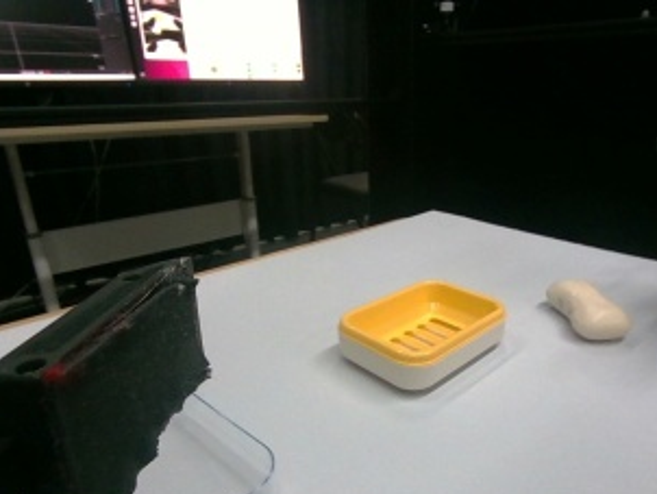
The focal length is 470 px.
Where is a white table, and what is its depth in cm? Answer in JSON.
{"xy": [536, 436], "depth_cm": 30.2}
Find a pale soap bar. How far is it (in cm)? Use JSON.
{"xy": [588, 312], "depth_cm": 41.4}
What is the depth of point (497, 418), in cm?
31.9
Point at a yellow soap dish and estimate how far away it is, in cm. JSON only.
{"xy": [423, 331], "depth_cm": 41.4}
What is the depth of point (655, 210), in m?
0.811
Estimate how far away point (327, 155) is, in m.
2.216
